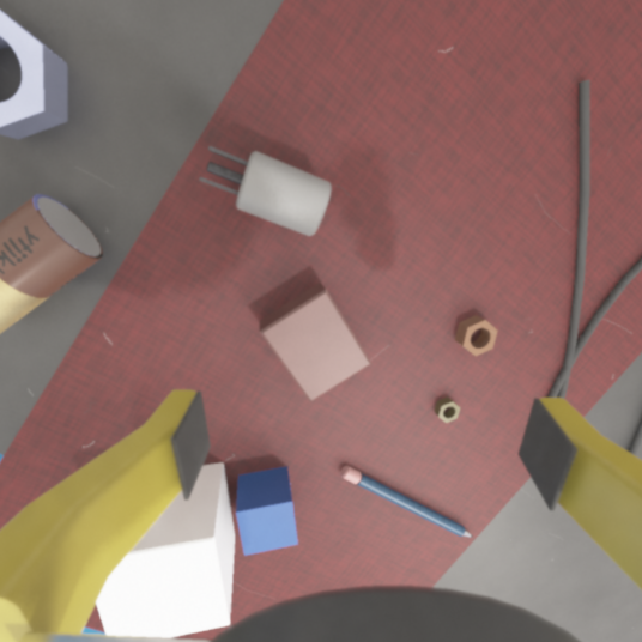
From this vantage point, how far off is the battery at (35, 258)?
a: 7.0 cm
b: 15.3 cm
-> b
Give me the direct distance from the nut at (482, 340) to the cube at (265, 510).
a: 56.1 cm
b: 8.3 cm
c: 29.7 cm
d: 15.7 cm
-> d
Report the depth value at the nut at (482, 340).
a: 13.3 cm
b: 4.4 cm
c: 22.9 cm
d: 7.7 cm
-> c
How much is the distance from pixel (169, 558) to the battery at (35, 258)?
a: 25.8 cm
b: 14.2 cm
c: 46.9 cm
d: 85.2 cm
-> b
Farther one, the cube at (265, 510) or pixel (169, 558)?
a: pixel (169, 558)
b: the cube at (265, 510)
-> b
